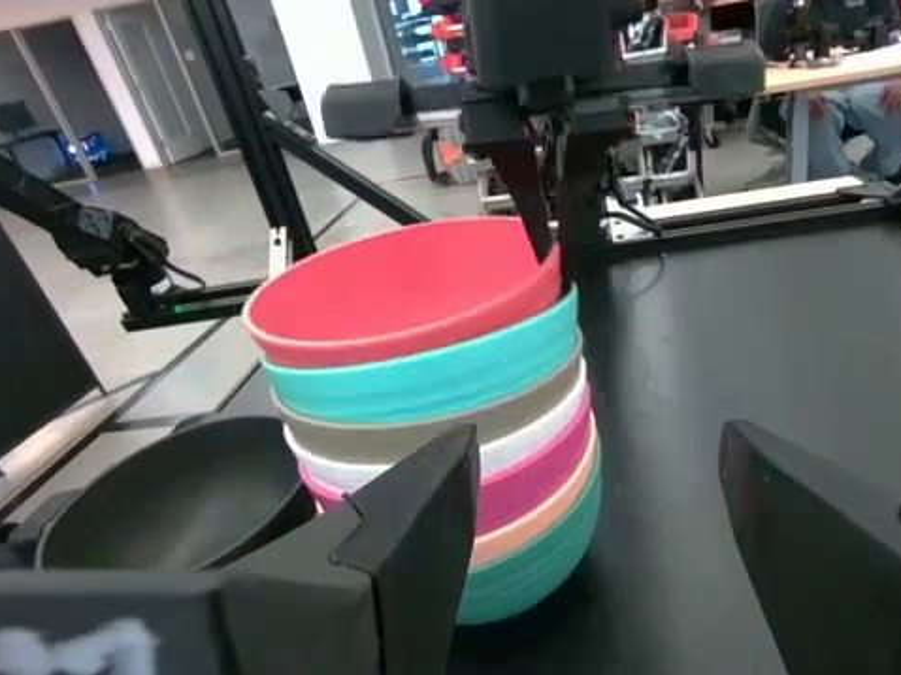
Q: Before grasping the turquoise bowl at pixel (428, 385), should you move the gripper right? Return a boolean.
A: false
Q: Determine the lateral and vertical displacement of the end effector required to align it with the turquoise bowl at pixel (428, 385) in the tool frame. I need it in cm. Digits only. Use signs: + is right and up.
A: [-5.3, -3.9]
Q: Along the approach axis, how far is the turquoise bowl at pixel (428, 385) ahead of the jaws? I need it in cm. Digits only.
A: 11.0
